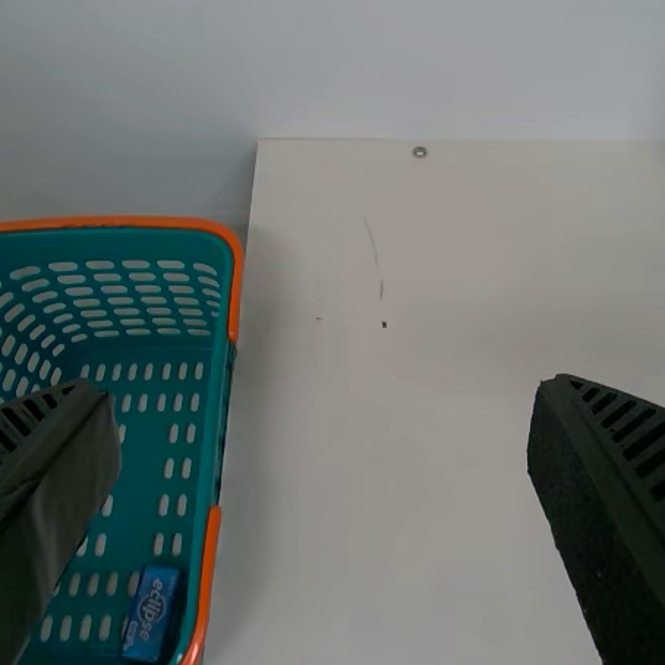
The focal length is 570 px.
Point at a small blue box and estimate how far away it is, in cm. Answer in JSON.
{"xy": [151, 617], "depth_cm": 49.9}
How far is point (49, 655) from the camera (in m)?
0.499
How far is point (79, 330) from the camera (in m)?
0.612
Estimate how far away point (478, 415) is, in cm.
46.3
